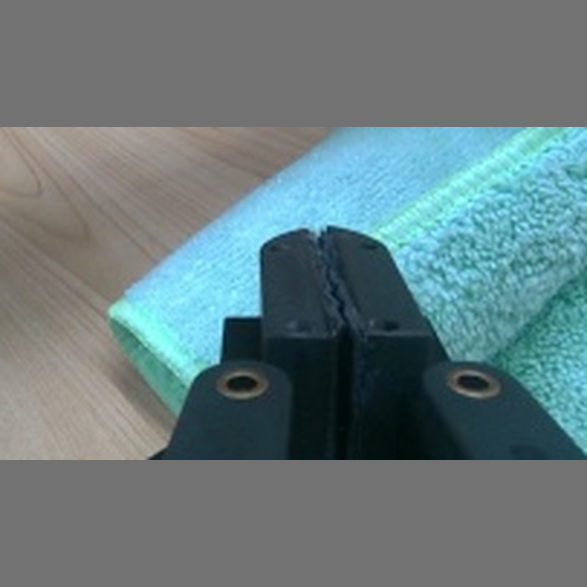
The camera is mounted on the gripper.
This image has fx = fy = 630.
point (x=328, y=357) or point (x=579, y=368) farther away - point (x=579, y=368)
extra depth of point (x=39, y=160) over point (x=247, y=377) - 17.7 cm
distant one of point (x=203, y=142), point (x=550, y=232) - point (x=203, y=142)
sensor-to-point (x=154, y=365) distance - 15.5 cm
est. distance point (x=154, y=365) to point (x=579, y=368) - 9.7 cm
